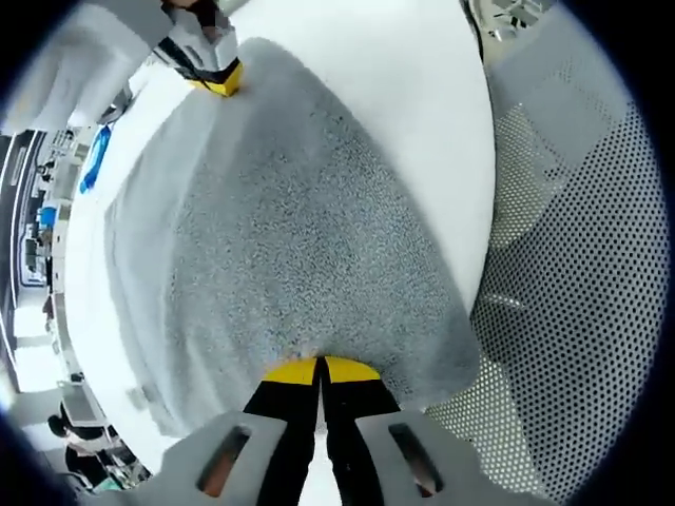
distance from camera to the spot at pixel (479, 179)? Roughly 10.4 cm from the viewpoint.
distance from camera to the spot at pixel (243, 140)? Roughly 14.0 cm from the viewpoint.
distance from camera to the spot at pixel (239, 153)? Roughly 14.0 cm from the viewpoint.
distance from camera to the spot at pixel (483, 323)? Roughly 9.9 cm from the viewpoint.
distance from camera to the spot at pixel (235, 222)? Roughly 13.6 cm from the viewpoint.
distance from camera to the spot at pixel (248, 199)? Roughly 13.4 cm from the viewpoint.
